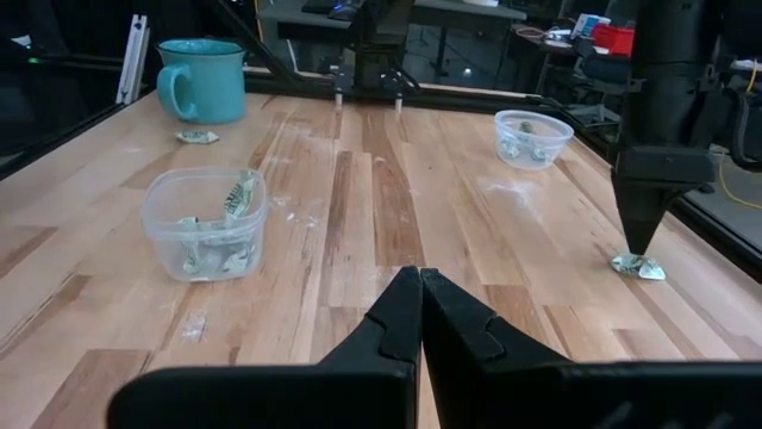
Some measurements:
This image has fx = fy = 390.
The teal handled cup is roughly 110 millimetres across.
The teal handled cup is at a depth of 505 millimetres.
